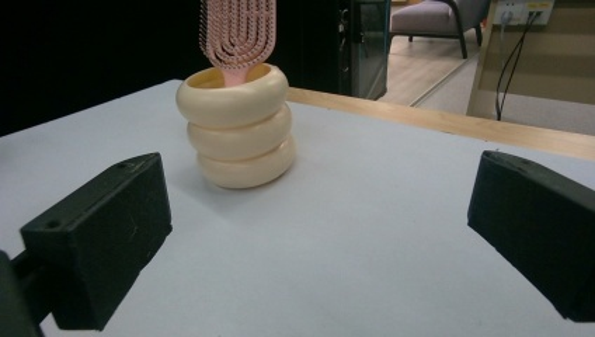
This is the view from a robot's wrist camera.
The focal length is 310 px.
The brush at x=236, y=32 appears at a camera distance of 299 mm.
From where the picture was taken, the holder at x=236, y=124 is about 255 mm away.
In this image, the depth of point x=108, y=86 is roughly 670 mm.
The nearer to the camera, of point x=103, y=197 and point x=417, y=246, is point x=103, y=197.
Point x=517, y=75 sits 1199 mm from the camera.
Comparing point x=456, y=278 and point x=347, y=207, the more distant object is point x=347, y=207.
